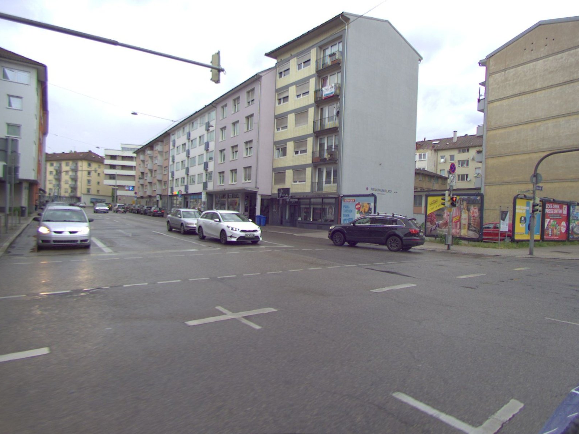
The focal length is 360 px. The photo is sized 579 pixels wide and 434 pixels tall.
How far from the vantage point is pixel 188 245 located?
51.8 ft

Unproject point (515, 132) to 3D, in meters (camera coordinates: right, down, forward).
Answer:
(22.34, -8.05, 35.07)

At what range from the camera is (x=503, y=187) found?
118 ft

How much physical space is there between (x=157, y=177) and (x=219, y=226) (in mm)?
59405

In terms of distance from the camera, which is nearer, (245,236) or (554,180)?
(245,236)

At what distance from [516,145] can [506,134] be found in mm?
1601

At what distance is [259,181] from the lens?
37.9 m

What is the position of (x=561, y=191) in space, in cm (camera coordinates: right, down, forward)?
(2414, -220, 3159)

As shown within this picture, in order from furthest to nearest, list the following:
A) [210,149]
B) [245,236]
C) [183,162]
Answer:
[183,162]
[210,149]
[245,236]

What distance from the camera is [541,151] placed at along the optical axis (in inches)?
1300

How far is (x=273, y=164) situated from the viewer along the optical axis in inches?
1524

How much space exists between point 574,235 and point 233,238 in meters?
25.8

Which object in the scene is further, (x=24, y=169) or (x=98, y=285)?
(x=24, y=169)

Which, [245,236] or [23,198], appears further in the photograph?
[23,198]

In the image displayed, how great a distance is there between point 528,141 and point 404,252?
26328mm

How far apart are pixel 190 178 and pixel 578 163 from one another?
4784 centimetres

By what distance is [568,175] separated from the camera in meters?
31.2

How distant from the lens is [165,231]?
78.5 ft

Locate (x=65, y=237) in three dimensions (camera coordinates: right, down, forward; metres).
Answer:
(-7.91, 0.68, 12.81)

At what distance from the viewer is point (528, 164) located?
1337 inches

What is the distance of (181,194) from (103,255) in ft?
133

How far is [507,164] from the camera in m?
35.7

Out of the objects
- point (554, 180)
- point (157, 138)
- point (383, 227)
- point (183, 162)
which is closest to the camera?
point (383, 227)
